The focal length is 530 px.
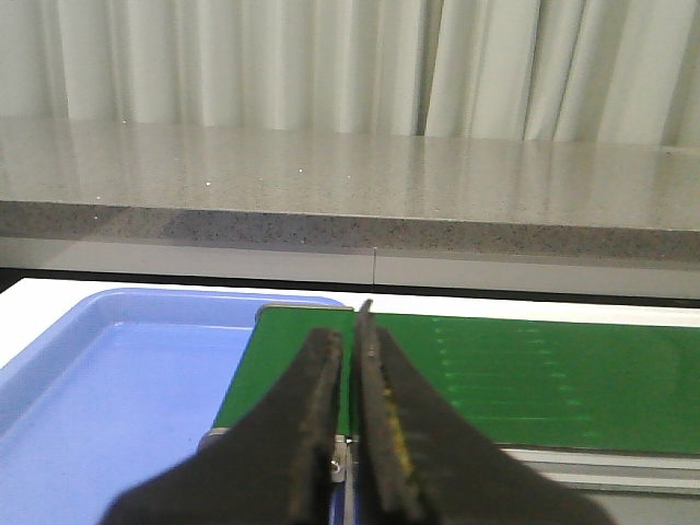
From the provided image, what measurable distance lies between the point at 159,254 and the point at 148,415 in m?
0.258

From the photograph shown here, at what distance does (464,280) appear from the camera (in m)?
0.625

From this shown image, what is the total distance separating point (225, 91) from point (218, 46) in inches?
3.66

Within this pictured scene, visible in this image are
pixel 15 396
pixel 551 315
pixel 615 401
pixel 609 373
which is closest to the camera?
pixel 615 401

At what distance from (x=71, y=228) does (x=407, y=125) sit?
760mm

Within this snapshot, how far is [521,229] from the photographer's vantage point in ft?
1.958

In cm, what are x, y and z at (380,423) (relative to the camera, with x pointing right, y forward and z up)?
(0.4, 8.0, -2.8)

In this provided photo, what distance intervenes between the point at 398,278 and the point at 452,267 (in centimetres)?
6.3

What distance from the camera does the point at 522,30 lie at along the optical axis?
3.620 ft

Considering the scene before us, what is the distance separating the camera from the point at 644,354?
1.297 ft

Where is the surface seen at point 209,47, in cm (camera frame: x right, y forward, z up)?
(-29.9, 113.9, 40.2)

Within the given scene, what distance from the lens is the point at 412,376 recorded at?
9.3 centimetres

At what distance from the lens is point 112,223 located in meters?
0.614

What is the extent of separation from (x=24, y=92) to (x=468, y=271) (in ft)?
3.474

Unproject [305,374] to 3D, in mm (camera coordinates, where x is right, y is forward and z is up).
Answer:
(-8, 93, -24)

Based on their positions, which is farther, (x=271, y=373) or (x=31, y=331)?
(x=31, y=331)

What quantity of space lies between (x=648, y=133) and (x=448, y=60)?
0.461 meters

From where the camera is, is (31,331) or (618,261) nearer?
(31,331)

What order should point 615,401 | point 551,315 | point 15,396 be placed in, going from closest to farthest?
point 615,401
point 15,396
point 551,315

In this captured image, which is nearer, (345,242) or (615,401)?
(615,401)

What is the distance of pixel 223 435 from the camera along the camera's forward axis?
0.239 ft

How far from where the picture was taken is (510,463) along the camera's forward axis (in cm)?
6.8

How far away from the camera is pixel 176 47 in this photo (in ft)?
3.858
